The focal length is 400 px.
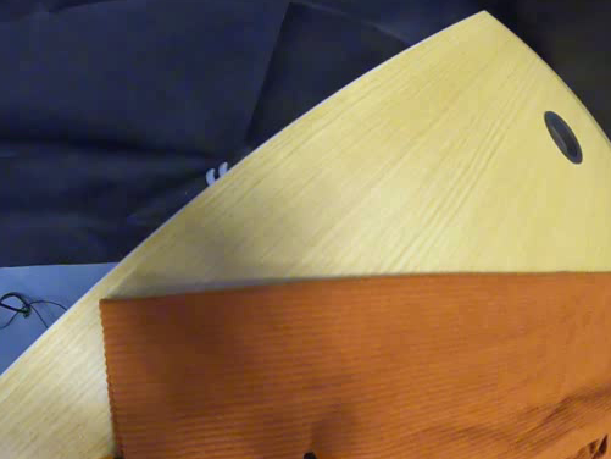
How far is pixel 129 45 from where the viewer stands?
0.395 metres

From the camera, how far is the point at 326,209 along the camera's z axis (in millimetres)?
157

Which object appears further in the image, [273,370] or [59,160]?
[59,160]

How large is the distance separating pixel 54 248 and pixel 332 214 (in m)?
0.852

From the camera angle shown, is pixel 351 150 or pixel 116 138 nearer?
pixel 351 150

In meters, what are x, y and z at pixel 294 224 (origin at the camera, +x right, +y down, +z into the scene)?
(-0.004, -0.002, 0.149)

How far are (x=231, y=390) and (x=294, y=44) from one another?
21.13 inches

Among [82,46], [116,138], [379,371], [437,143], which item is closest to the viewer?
[379,371]

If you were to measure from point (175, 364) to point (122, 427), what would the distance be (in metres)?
0.032

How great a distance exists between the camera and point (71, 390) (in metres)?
0.102

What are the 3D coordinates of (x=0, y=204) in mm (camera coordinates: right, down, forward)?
(-636, -97, 652)

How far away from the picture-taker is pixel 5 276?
2.268 ft

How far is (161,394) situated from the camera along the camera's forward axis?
111mm

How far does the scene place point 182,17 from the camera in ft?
1.242

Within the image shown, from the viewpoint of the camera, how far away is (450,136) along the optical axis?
0.200 m

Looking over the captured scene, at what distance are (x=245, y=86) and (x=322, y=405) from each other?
52.6 cm

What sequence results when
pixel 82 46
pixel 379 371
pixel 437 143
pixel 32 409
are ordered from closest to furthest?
pixel 32 409 < pixel 379 371 < pixel 437 143 < pixel 82 46

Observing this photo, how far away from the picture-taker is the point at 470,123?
212 millimetres

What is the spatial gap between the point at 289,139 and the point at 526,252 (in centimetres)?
14.8

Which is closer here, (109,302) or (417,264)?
(109,302)

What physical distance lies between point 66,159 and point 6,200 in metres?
0.194

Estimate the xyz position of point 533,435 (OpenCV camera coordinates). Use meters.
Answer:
(0.145, 0.122, 0.172)

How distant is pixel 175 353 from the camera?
0.116 metres
